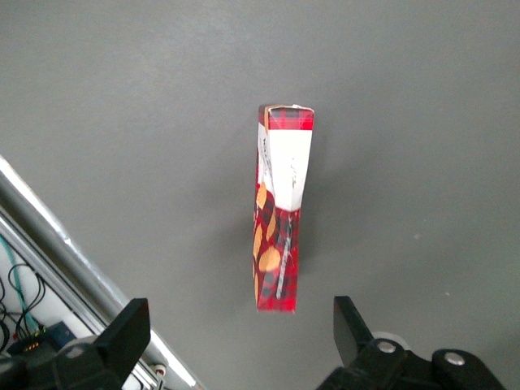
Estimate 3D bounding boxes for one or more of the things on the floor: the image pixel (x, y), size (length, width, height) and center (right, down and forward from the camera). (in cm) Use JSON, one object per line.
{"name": "red plaid cookie box", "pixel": [284, 132], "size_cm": [21.1, 4.8, 10.4], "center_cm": [1.8, 0.9, 35.9]}

